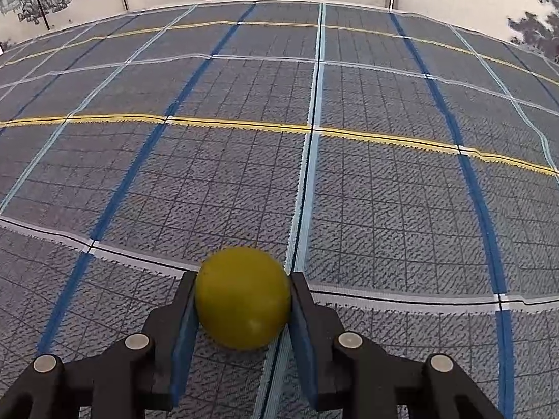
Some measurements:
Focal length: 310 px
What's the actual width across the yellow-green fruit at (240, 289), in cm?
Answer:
3.1 centimeters
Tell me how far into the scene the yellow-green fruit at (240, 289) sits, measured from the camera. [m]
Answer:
0.096 meters
